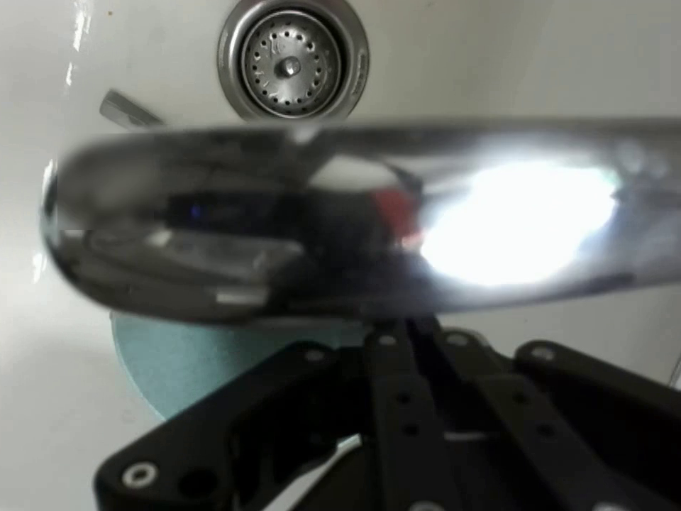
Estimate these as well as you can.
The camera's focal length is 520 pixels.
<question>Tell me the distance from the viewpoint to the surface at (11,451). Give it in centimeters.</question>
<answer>29.3 cm</answer>
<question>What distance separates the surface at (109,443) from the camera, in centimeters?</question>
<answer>32.7 cm</answer>
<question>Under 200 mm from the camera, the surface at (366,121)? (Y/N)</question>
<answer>N</answer>
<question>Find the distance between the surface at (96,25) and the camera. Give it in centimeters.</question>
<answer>37.3 cm</answer>
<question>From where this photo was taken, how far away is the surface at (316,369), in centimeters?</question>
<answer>11.4 cm</answer>
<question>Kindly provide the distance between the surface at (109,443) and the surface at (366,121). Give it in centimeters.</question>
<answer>29.6 cm</answer>
